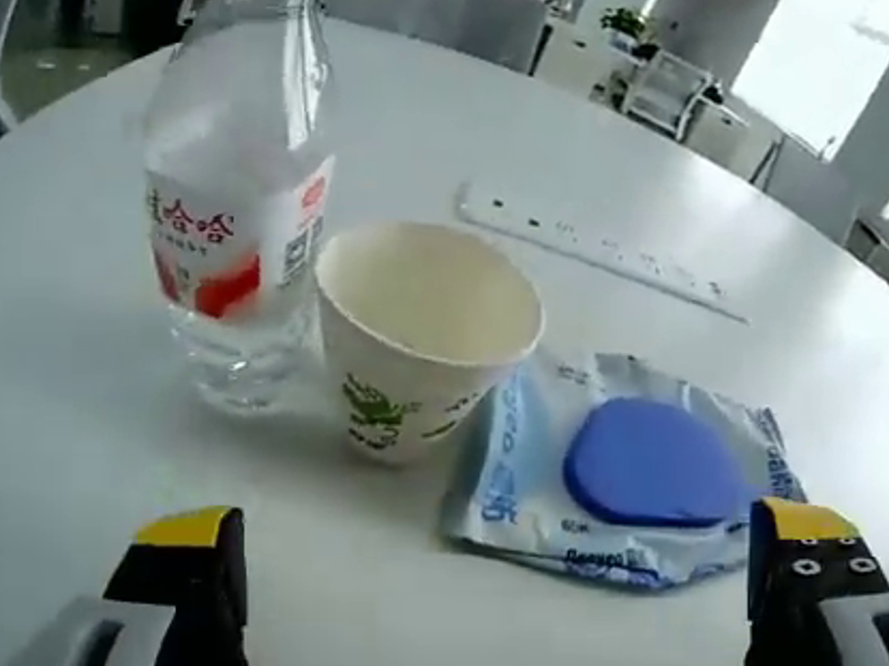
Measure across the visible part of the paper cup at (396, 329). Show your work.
True size ≈ 7.4 cm
Endpoints: (337, 389), (484, 242)
Size in pixels = √((484 - 337)² + (389 - 242)²) = 208 px
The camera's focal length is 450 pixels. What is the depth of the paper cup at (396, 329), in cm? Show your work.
Depth = focal length · true size / size in pixels = 450 · 7.4 / 208 = 16.0 cm
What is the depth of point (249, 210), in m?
0.098
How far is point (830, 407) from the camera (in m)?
0.348
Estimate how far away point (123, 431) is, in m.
0.133
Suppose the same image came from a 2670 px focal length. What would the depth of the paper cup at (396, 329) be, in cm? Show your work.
Depth = focal length · true size / size in pixels = 2670 · 7.4 / 208 = 95.0 cm
